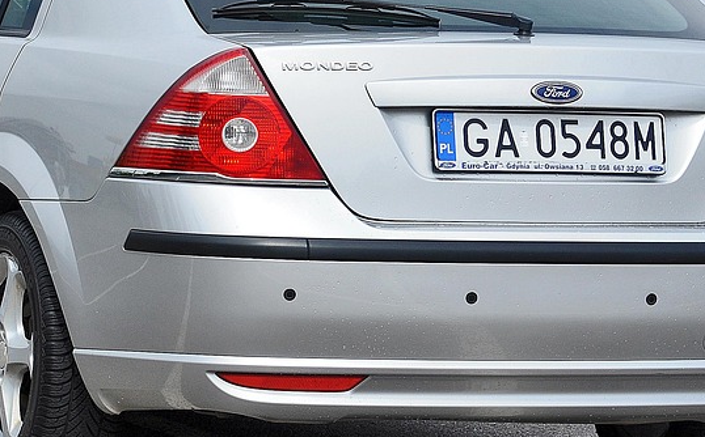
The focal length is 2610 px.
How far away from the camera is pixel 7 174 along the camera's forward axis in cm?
585

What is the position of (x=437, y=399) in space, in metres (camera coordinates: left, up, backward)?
(-0.18, -0.38, -5.54)

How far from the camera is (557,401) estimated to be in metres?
5.59

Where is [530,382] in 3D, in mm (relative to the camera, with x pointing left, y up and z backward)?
(-375, -347, -5559)

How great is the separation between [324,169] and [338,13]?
1.51 ft

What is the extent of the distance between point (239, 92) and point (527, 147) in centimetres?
63

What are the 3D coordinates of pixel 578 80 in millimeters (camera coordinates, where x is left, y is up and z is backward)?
(-483, 296, -5593)

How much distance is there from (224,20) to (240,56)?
0.23 metres

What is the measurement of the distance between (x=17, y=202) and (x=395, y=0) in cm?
97

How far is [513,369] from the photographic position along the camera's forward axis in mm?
5514

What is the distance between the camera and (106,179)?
555 cm

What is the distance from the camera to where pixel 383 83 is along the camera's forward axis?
5.49m

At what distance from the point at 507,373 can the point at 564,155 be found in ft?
1.58

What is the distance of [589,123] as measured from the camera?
563 centimetres

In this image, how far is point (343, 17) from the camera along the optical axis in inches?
225

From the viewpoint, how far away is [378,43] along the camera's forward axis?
556 cm

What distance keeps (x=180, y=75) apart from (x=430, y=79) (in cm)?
53

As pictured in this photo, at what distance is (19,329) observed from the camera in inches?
235
